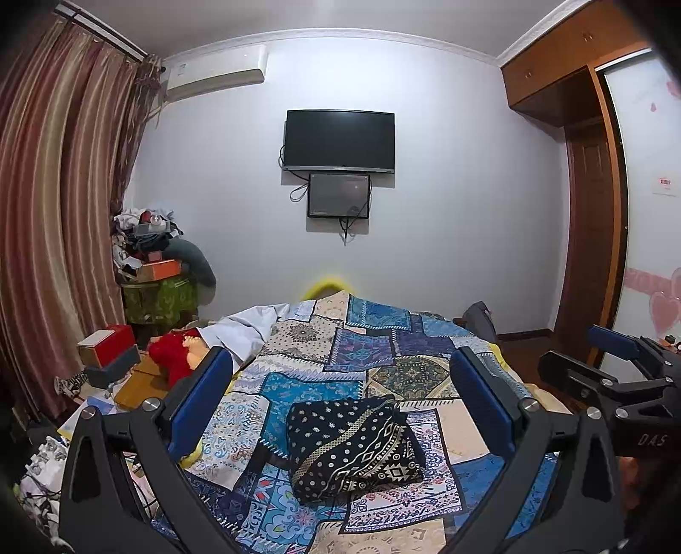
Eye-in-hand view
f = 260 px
The red plush toy seen at (171, 359) and the air conditioner seen at (213, 68) are 206 cm apart.
Of the two, the red plush toy seen at (171, 359) and the television seen at (338, 141), the one nearest the camera is the red plush toy.
The front-to-back separation from the white sheet seen at (252, 327) back to the smaller screen seen at (338, 195) is 74 cm.
Between the folded garment seen at (353, 447) and the air conditioner seen at (213, 68), the one that comes first in depth is the folded garment.
The distance between the lens and the point at (319, 222) is 177 cm.
Relative to the camera, the point at (201, 463) sits at a depth of 31 cm.
